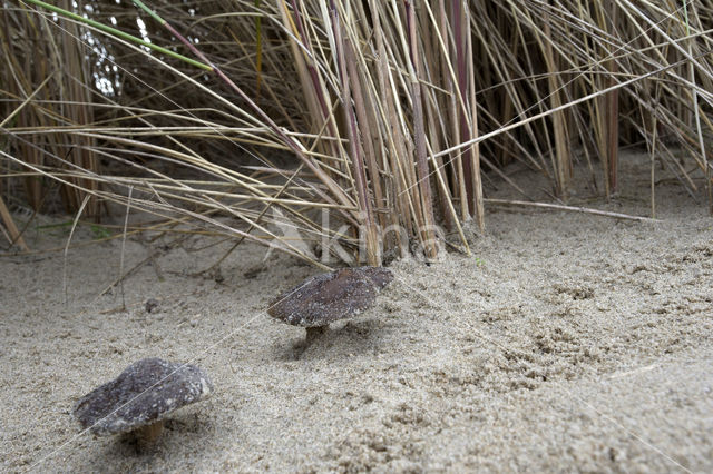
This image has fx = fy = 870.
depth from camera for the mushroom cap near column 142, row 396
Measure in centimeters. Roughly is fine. The z-distance from the camera to the mushroom cap near column 142, row 396 is 25 cm.
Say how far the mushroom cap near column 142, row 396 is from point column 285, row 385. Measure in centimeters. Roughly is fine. distance from the mushroom cap near column 142, row 396 to point column 285, row 385 is roughly 6 cm
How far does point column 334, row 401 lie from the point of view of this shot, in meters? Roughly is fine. Seen from the camera, point column 334, row 401 lies at a depth of 0.28 m.
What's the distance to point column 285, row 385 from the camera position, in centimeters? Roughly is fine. Measured from the camera, point column 285, row 385 is 29 cm away.
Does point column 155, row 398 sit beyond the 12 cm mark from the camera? yes
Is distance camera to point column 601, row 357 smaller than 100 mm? no
